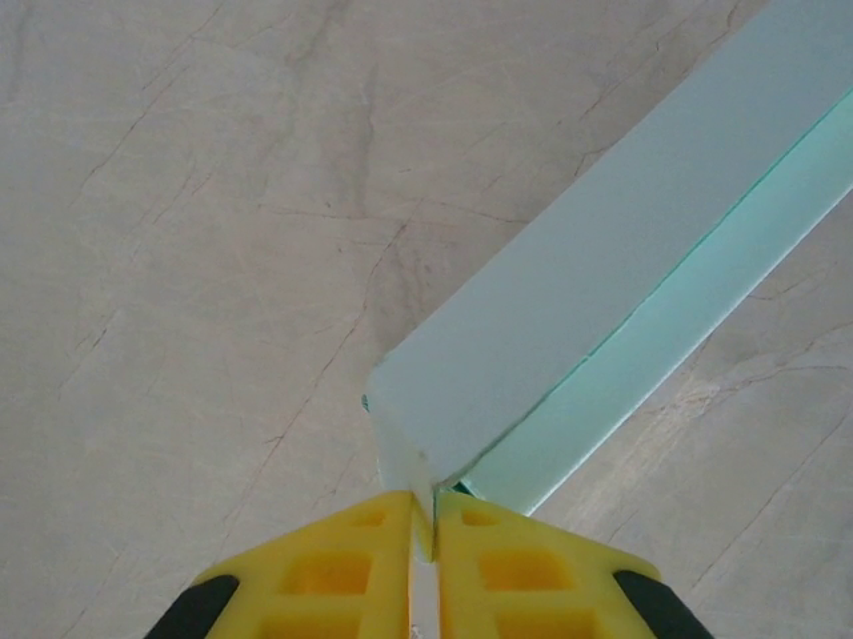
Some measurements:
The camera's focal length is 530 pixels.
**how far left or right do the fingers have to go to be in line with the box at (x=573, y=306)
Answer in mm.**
28 millimetres to the right

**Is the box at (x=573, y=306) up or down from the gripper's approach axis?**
up

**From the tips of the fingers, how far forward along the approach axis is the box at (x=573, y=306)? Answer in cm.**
2.0 centimetres

